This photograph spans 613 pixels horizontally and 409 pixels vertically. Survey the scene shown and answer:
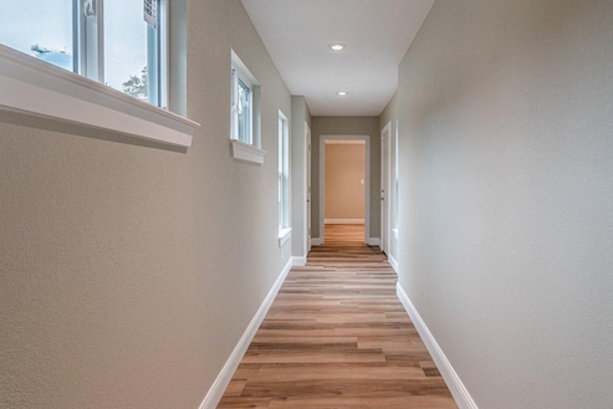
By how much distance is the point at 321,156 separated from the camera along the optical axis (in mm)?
6818

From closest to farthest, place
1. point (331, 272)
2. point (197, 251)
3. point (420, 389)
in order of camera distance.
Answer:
point (197, 251), point (420, 389), point (331, 272)

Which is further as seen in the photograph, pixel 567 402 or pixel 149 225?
pixel 149 225

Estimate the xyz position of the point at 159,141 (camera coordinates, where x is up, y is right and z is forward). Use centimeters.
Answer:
(23, -51, 135)

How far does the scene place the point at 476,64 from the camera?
1.64 meters

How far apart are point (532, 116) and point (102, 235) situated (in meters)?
1.37

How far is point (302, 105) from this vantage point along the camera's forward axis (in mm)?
5394

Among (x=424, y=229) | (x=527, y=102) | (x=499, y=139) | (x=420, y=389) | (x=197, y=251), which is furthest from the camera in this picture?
(x=424, y=229)

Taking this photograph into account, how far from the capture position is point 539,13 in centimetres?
111

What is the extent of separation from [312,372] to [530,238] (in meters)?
1.69

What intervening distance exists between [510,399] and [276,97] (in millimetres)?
3484

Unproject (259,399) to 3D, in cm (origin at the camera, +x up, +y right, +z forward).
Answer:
(-107, -25, 217)

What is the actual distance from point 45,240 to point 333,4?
2.28 meters

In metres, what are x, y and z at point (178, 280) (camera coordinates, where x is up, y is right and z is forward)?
(-0.30, -0.51, 1.59)

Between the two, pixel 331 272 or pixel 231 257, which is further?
pixel 331 272

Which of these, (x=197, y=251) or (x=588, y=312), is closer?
(x=588, y=312)

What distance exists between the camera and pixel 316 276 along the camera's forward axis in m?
4.82

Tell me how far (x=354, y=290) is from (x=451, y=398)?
215cm

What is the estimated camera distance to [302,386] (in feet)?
7.48

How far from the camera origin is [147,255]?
1.33 m

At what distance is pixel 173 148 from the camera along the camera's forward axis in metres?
1.50

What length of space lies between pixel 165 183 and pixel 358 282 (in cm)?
343

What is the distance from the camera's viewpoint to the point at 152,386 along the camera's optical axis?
1.40 m
